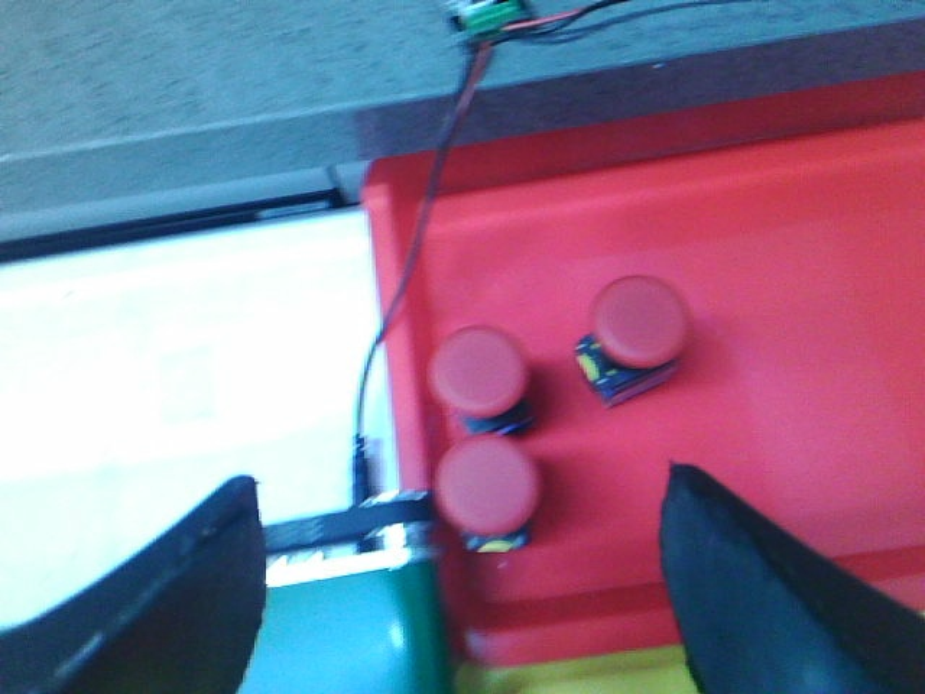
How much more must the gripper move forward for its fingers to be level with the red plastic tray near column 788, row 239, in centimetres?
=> The red plastic tray near column 788, row 239: 26.3 cm.
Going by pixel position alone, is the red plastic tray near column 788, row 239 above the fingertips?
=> Yes.
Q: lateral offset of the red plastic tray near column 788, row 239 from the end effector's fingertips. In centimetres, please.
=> Around 16.4 cm to the right.
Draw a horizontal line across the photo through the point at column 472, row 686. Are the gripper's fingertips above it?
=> Yes.
